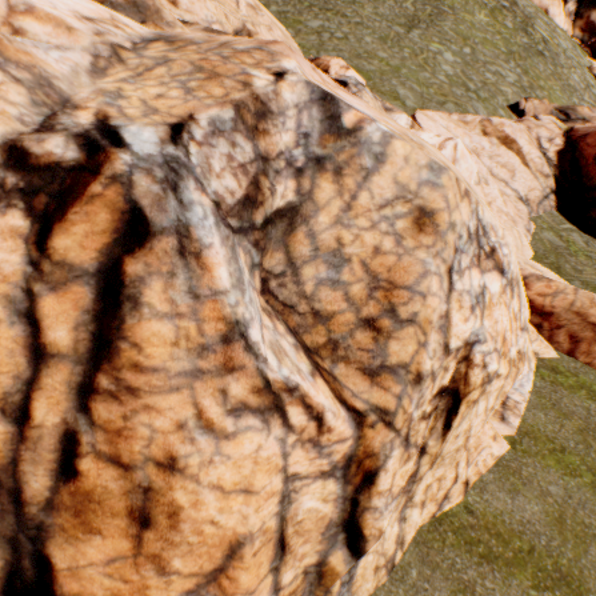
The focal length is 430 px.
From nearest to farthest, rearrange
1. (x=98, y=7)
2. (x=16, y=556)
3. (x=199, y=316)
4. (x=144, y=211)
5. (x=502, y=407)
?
(x=144, y=211), (x=199, y=316), (x=16, y=556), (x=98, y=7), (x=502, y=407)

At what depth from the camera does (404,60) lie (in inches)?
999

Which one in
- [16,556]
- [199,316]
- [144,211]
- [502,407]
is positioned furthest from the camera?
[502,407]

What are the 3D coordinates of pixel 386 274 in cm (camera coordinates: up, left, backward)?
(36, -126, -630)

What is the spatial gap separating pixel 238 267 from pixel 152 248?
3.57ft

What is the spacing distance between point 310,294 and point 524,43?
1503 inches

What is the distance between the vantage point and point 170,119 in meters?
5.23

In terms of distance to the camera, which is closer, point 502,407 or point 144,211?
point 144,211

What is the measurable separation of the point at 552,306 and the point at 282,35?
16835 mm

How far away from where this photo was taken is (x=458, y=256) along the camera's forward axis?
22.1 ft

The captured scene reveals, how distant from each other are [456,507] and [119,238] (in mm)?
8823

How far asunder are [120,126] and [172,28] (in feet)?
34.0

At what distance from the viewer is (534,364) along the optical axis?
13.2m

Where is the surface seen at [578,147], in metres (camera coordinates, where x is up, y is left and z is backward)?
(7.52, -13.81, -21.92)

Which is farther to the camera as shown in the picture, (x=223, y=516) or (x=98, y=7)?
(x=98, y=7)

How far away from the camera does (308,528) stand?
618 cm

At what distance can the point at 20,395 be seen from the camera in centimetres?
470

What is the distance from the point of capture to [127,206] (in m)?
4.46

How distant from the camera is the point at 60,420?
15.8 feet

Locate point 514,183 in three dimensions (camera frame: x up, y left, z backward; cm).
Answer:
(539, -1000, -2046)

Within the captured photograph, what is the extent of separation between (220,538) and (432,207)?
17.8ft

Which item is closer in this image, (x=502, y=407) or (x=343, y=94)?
(x=343, y=94)

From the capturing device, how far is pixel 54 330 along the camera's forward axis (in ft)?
15.5
